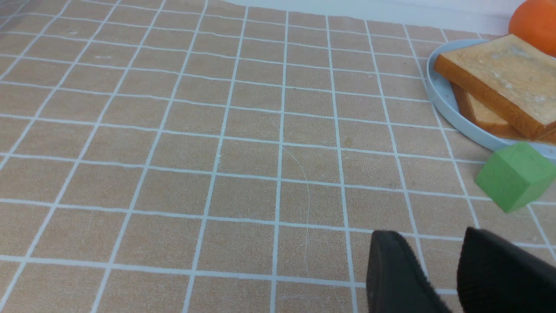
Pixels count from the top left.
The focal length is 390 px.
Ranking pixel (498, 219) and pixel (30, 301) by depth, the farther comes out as pixel (498, 219).
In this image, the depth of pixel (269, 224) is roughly 26 centimetres.
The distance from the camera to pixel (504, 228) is 28 centimetres.
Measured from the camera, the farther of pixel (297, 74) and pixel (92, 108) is pixel (297, 74).
